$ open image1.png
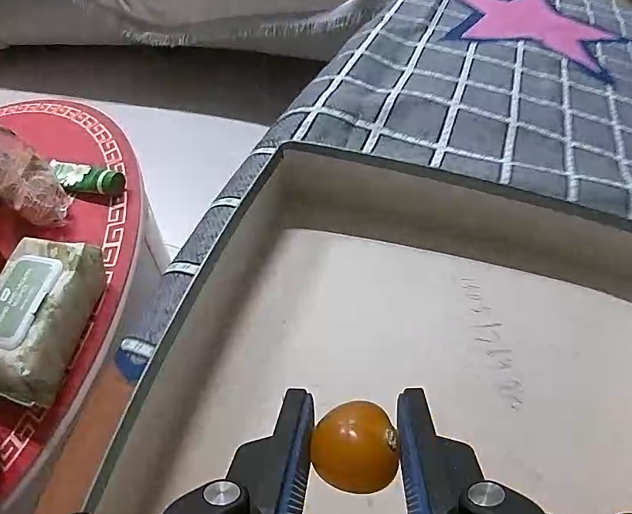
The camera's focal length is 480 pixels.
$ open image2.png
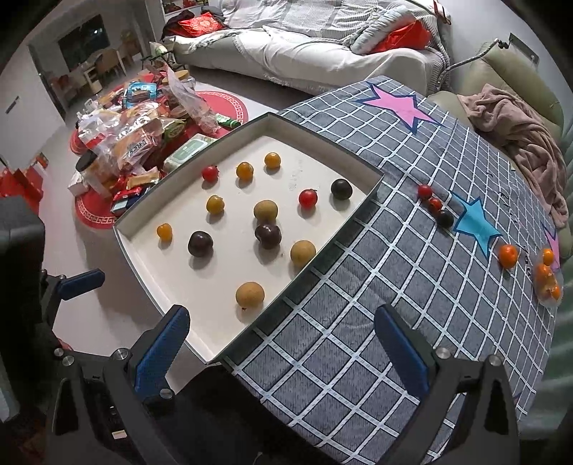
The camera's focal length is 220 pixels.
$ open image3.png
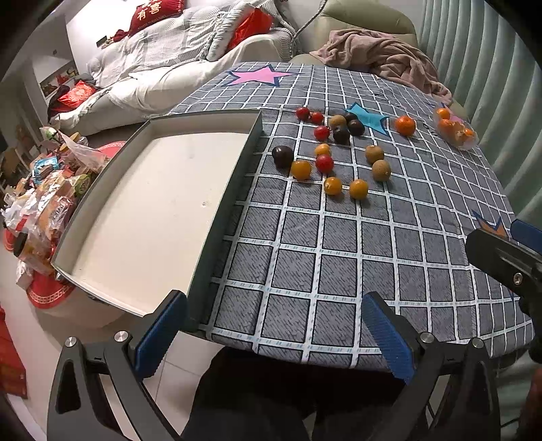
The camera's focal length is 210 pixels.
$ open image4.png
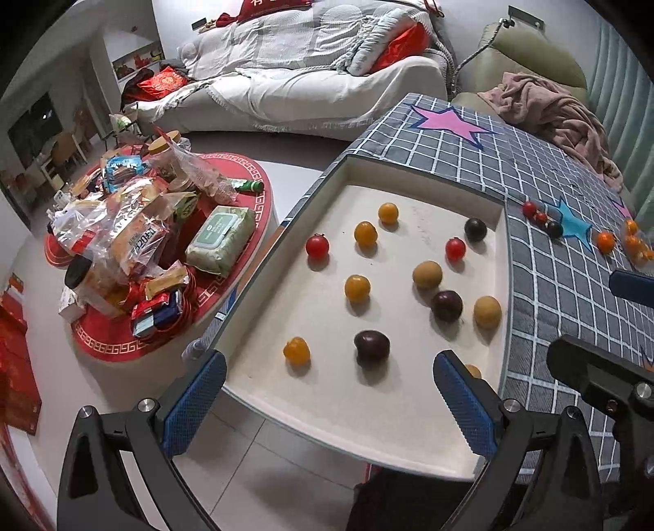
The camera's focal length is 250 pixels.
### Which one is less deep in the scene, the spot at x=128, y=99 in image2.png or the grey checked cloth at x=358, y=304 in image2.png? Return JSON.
{"estimate": "grey checked cloth at x=358, y=304 in image2.png"}

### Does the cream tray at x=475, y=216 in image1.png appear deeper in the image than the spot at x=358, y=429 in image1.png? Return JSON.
{"estimate": true}

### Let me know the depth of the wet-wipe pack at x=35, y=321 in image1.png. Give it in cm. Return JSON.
{"estimate_cm": 36.1}

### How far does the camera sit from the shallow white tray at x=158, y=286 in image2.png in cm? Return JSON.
{"estimate_cm": 22.2}

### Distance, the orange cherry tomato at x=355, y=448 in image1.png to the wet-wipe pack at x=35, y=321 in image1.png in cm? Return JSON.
{"estimate_cm": 36.2}

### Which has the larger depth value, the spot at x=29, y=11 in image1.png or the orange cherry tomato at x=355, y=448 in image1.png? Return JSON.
{"estimate": "spot at x=29, y=11 in image1.png"}

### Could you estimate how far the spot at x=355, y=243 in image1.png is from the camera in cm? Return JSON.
{"estimate_cm": 21.8}

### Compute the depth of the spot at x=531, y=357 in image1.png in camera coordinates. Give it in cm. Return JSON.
{"estimate_cm": 17.6}

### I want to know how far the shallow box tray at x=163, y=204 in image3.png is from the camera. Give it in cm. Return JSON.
{"estimate_cm": 21.8}

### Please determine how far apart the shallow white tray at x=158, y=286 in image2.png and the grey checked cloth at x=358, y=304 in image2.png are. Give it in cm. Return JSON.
{"estimate_cm": 22.3}

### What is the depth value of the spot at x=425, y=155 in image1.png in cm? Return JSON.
{"estimate_cm": 26.1}

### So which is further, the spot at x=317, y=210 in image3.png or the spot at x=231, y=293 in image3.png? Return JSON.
{"estimate": "spot at x=317, y=210 in image3.png"}

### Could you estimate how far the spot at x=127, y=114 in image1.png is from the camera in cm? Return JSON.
{"estimate_cm": 126.8}

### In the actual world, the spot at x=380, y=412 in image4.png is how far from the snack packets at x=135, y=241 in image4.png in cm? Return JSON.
{"estimate_cm": 52.7}

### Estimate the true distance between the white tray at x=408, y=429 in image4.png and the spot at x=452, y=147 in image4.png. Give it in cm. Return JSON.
{"estimate_cm": 43.5}

